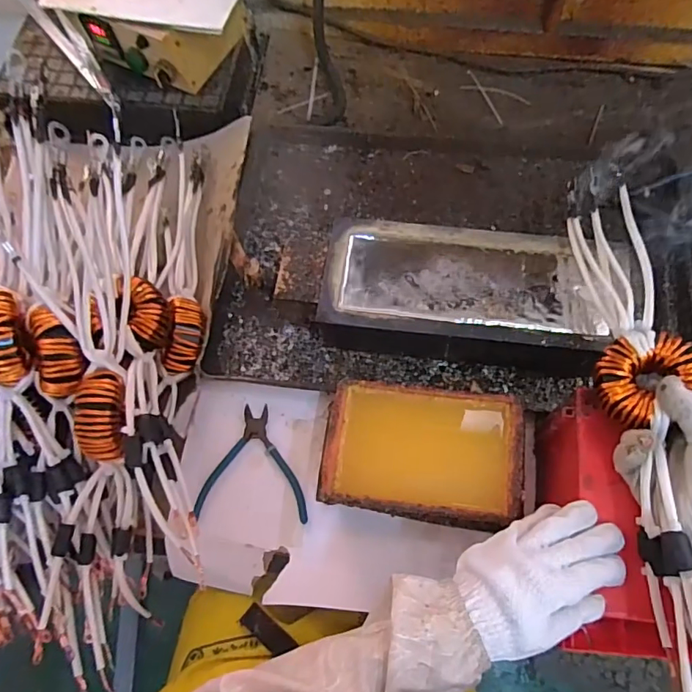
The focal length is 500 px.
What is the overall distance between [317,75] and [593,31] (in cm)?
42.5

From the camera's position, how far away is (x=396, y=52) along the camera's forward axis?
0.85m

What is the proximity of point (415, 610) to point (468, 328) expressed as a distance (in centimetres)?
29.7

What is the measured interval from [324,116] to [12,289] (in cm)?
49.6

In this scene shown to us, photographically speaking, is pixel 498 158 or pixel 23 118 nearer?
pixel 23 118

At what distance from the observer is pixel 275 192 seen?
74.2 centimetres

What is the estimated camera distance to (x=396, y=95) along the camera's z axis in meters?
0.81

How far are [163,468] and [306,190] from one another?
42.9 centimetres

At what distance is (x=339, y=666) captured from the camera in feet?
1.10

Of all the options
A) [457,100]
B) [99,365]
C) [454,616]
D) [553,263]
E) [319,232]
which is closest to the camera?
[454,616]

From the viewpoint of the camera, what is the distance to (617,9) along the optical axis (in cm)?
76.7

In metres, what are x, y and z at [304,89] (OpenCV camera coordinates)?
(-0.059, -0.389, 0.831)

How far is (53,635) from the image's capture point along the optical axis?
502 mm

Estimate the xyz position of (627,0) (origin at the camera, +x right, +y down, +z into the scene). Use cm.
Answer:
(40.9, -49.2, 75.3)

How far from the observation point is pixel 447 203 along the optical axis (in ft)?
2.31

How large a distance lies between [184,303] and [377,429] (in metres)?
0.28

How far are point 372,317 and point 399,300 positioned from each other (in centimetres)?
3.5

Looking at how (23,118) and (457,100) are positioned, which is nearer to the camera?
(23,118)

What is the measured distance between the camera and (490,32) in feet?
2.72

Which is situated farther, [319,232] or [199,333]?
[319,232]

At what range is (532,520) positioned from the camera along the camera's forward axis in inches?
16.44

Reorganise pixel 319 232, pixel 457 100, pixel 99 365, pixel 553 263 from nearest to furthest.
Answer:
pixel 99 365 → pixel 553 263 → pixel 319 232 → pixel 457 100

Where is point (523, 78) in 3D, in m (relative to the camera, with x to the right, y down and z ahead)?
(0.277, -0.408, 0.807)
